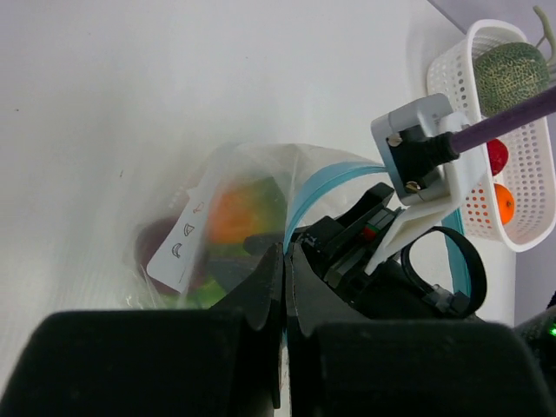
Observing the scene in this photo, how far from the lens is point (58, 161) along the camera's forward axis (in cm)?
26.9

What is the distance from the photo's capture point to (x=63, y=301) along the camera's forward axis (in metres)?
0.266

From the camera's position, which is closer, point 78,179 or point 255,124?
point 78,179

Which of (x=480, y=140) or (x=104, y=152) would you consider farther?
(x=104, y=152)

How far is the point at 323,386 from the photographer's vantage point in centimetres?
3.2

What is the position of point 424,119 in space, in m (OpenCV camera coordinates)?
(0.052, -0.033, 0.123)

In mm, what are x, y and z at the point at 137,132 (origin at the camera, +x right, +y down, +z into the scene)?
(-130, -69, 304)

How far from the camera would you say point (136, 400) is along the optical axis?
2.9 centimetres

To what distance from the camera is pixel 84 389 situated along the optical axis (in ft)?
0.099

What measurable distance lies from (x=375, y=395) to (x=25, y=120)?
32.1 centimetres

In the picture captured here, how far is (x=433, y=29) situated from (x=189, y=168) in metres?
0.505

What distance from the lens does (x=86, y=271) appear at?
275 millimetres

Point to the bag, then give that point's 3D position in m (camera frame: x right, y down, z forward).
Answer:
[253, 174], at (-0.031, -0.037, 0.361)

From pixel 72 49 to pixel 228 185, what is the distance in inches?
6.89

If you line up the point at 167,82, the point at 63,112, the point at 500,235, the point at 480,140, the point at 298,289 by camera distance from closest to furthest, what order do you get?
the point at 298,289 < the point at 480,140 < the point at 63,112 < the point at 167,82 < the point at 500,235

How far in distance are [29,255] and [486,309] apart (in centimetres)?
68.0

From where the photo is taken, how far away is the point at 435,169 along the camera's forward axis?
5.04 inches

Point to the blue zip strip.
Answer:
(317, 186)

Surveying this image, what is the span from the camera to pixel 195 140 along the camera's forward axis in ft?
1.093
